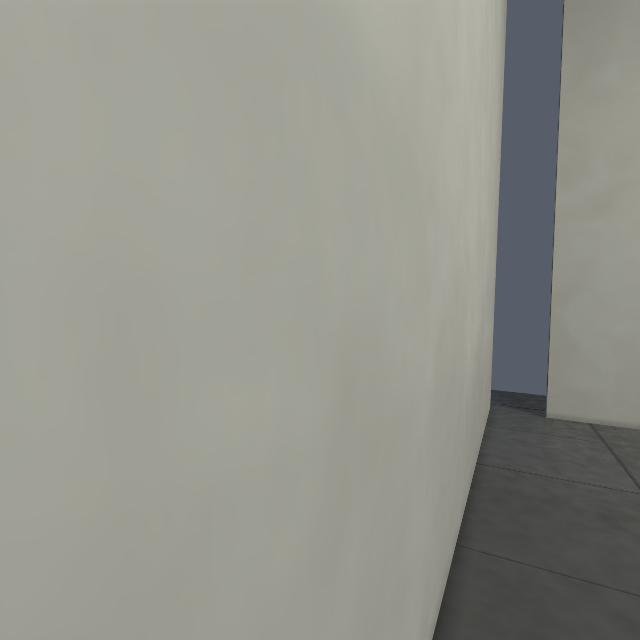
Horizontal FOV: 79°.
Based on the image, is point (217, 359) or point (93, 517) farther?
point (217, 359)

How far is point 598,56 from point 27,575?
2.992 meters

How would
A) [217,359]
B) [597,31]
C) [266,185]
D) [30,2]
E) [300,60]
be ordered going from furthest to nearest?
[597,31] > [300,60] > [266,185] > [217,359] > [30,2]

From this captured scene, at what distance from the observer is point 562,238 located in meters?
2.196

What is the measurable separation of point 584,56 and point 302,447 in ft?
9.467

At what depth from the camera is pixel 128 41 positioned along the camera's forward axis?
107 mm

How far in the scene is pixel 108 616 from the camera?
0.108m

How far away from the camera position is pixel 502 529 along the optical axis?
996 mm

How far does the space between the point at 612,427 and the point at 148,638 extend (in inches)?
100.61

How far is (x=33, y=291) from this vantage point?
0.289ft

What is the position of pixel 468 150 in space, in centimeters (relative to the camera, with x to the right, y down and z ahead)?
(32.4, -37.0, 84.8)

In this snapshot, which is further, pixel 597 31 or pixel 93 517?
pixel 597 31

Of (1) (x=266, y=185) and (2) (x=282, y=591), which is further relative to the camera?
(2) (x=282, y=591)

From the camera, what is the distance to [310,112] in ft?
0.661

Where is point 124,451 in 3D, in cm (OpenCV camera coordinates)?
(-5.6, 3.7, 11.1)

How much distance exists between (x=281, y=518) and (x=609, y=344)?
247.5 centimetres

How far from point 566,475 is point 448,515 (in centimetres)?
87.0

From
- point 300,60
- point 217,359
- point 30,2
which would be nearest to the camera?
point 30,2

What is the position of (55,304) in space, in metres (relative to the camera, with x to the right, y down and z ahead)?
(-0.063, -0.004, 0.092)

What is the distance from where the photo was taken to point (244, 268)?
0.157 meters

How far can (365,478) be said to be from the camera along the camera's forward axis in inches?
11.96

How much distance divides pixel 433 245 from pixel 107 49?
0.470m

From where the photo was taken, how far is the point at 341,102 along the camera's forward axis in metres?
0.236
